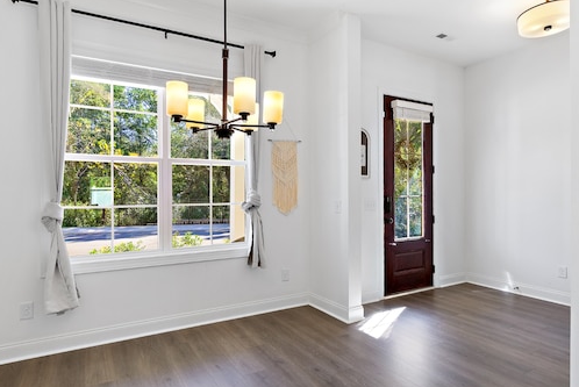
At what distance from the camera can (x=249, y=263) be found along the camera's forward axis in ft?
11.8

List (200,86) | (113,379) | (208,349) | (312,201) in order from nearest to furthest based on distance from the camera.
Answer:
(113,379), (208,349), (200,86), (312,201)

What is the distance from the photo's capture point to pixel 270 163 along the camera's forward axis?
148 inches

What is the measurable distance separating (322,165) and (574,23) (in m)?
2.38

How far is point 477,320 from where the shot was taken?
3.55 meters

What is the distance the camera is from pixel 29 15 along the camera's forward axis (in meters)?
2.64

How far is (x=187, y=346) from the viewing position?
2913 mm

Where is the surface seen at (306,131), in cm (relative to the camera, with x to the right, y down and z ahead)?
(19, -72, 401)

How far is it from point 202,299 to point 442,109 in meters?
3.96

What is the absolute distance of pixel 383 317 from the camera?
11.8 ft

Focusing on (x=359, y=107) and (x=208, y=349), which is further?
(x=359, y=107)

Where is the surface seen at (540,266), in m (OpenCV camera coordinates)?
(3.00, 0.87, 4.25)

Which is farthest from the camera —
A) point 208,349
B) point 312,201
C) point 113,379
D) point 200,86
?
point 312,201

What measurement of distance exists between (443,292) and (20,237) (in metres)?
4.55

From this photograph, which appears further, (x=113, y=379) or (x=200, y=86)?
(x=200, y=86)

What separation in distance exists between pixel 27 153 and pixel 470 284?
17.4 feet

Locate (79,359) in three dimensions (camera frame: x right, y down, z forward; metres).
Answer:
(-1.62, 1.28, 2.66)

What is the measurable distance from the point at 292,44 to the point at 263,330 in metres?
3.04

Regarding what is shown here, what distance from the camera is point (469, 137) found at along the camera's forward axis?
5017 millimetres

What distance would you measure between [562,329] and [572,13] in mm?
2841

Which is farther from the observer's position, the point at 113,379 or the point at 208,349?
the point at 208,349

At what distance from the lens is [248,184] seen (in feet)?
11.8

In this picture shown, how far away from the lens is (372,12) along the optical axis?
349 centimetres
